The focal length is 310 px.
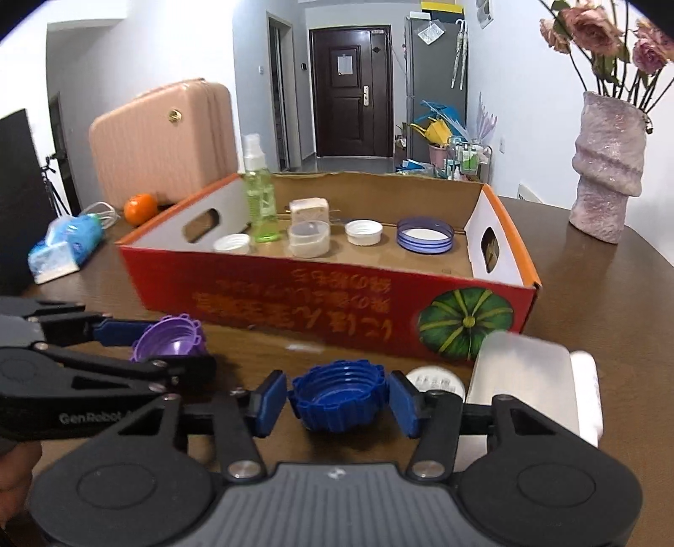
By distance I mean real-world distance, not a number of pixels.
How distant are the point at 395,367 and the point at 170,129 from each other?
1.729 feet

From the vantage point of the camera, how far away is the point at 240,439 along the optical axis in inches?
2.65

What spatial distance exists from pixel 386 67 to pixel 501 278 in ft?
15.322

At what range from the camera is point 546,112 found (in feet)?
2.813

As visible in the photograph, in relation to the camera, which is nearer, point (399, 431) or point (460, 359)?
point (399, 431)

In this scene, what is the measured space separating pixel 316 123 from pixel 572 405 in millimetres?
4885

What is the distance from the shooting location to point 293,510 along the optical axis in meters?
0.045

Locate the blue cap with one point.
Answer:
(339, 396)

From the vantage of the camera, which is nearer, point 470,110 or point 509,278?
point 509,278

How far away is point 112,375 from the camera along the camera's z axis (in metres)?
0.109

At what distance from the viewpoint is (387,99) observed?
374.2cm

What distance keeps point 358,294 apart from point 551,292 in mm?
220

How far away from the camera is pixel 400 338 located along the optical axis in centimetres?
19.9

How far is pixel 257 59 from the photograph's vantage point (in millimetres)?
2338

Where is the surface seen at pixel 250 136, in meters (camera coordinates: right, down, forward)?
(-0.096, -0.182, 0.298)

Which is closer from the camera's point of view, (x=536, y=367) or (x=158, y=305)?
(x=536, y=367)

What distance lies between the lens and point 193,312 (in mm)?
245

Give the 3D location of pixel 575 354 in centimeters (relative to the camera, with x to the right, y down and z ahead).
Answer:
(15.9, 3.4, 16.5)
